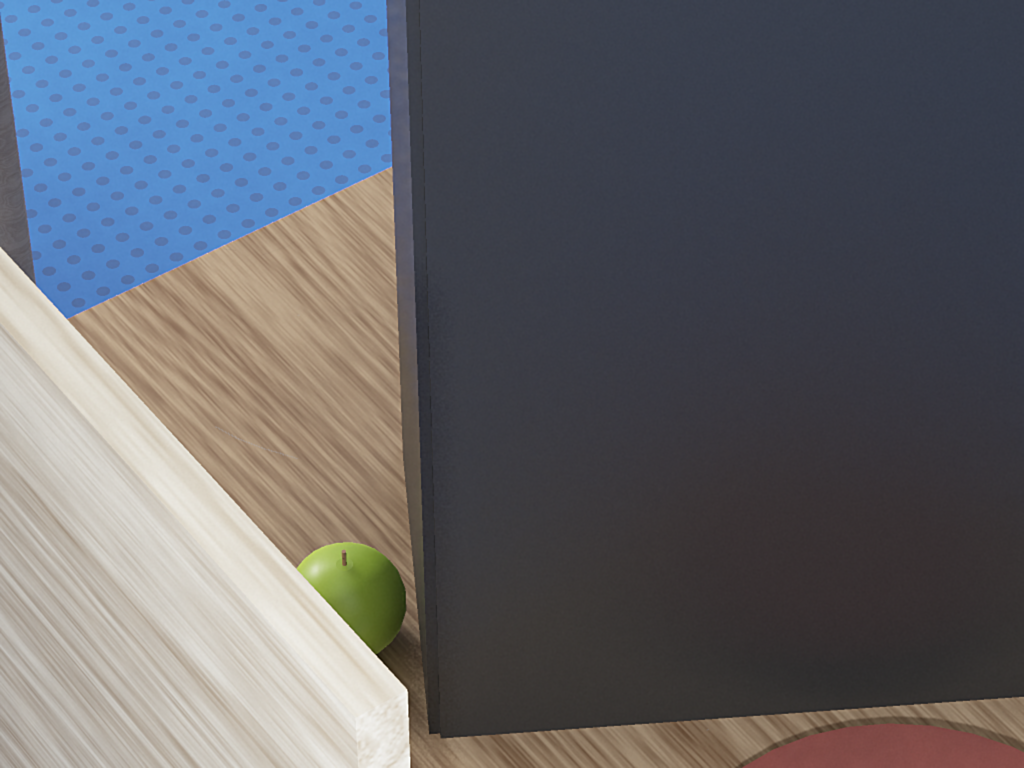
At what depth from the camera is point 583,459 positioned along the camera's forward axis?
177.2 centimetres

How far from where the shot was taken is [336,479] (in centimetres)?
204.6

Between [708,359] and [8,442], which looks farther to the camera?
[708,359]

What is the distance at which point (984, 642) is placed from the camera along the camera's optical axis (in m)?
1.90

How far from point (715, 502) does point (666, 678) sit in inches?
5.22

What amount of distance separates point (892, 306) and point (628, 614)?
23.9 centimetres

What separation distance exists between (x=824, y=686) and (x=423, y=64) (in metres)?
0.48

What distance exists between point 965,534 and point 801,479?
99 mm

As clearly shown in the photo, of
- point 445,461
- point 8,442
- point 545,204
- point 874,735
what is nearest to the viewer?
point 8,442

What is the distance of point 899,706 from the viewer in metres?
1.93

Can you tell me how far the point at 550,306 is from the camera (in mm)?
1698

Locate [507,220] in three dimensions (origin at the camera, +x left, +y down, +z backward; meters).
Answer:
(0.002, -0.075, -1.658)

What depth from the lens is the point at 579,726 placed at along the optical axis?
1913 mm

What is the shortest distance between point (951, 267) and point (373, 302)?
0.53 m

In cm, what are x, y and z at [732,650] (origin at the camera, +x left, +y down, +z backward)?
(-11.4, 13.8, -188.2)

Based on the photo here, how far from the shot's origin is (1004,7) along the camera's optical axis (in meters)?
1.60

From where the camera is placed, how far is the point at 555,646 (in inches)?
73.51

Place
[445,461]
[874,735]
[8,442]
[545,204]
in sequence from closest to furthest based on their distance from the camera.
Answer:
[8,442] → [545,204] → [445,461] → [874,735]

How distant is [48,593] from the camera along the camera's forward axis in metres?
1.38

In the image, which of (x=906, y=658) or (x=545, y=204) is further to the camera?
(x=906, y=658)

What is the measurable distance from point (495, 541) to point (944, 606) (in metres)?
0.24

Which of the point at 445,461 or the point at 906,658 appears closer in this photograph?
the point at 445,461

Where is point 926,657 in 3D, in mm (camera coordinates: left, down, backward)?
(-217, 143, -1899)
